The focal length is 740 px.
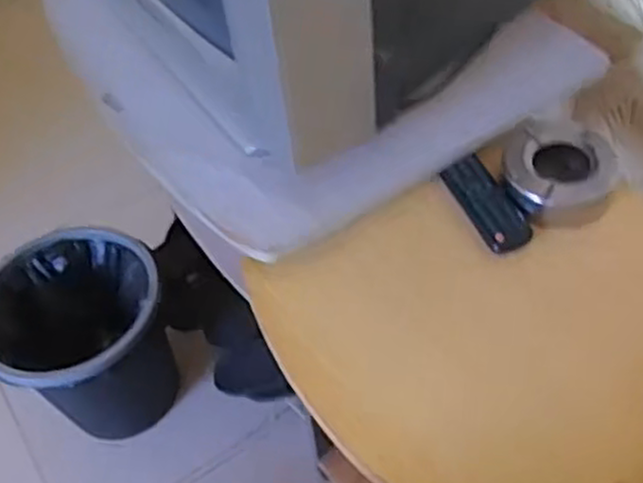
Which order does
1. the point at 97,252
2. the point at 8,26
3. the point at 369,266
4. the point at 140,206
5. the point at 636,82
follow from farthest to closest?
the point at 8,26 > the point at 140,206 > the point at 97,252 > the point at 636,82 > the point at 369,266

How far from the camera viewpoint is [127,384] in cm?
113.6

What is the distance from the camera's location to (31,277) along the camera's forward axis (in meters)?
1.07

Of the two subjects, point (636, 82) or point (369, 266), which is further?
point (636, 82)

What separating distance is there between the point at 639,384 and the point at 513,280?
138mm

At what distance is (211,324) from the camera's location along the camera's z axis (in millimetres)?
1143

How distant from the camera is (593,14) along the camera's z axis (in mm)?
918

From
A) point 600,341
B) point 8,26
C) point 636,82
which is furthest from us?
point 8,26

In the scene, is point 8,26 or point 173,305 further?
point 8,26

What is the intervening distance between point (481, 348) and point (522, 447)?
9.2cm

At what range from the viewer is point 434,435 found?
24.12 inches

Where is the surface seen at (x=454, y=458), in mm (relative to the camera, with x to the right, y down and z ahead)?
(108, 176, 597)

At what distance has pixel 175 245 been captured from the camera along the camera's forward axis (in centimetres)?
126.7

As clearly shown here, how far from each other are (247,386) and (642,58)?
0.68m

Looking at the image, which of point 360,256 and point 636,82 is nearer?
point 360,256

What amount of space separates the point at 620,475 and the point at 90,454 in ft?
2.75

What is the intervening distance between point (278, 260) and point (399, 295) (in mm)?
116

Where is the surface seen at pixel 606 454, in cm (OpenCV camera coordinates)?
(22.2, 16.5, 56.7)

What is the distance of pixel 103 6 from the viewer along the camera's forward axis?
0.83 metres

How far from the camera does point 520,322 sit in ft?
2.11

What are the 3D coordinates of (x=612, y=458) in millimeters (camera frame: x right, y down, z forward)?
(225, 168, 563)

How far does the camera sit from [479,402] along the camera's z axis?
2.027 feet

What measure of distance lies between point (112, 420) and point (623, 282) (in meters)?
0.79
